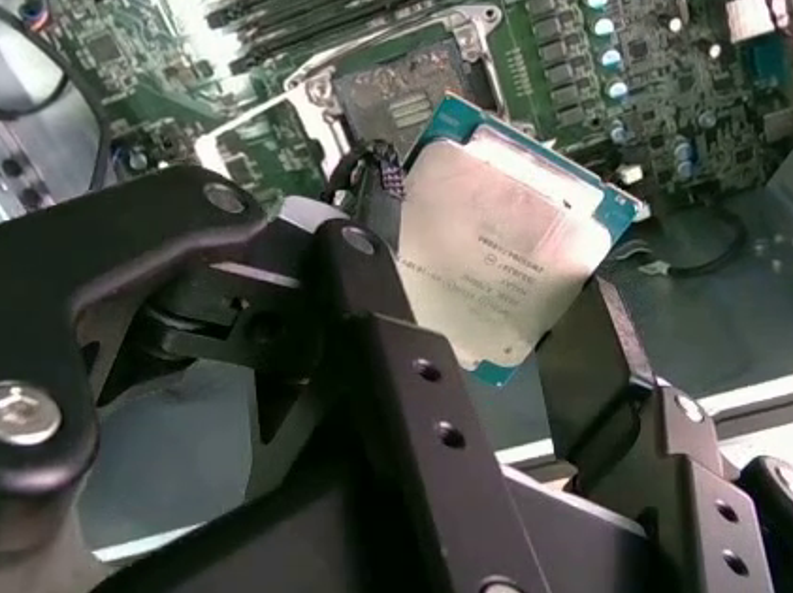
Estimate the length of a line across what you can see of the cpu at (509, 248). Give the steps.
Physical size ≈ 4.6 cm
Edge pixels: (406, 160), (571, 300)
Apparent size = √((571 − 406)² + (300 − 160)²) = 216 px
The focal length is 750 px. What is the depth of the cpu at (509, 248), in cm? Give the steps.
Distance from the camera = focal length × physical size / apparent size = 750 × 4.6 / 216 = 16.0 cm
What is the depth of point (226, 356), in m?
0.108
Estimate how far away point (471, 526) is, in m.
0.071
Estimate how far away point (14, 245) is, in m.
0.081
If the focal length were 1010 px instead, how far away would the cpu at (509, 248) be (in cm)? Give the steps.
Distance from the camera = focal length × physical size / apparent size = 1010 × 4.6 / 216 = 21.5 cm
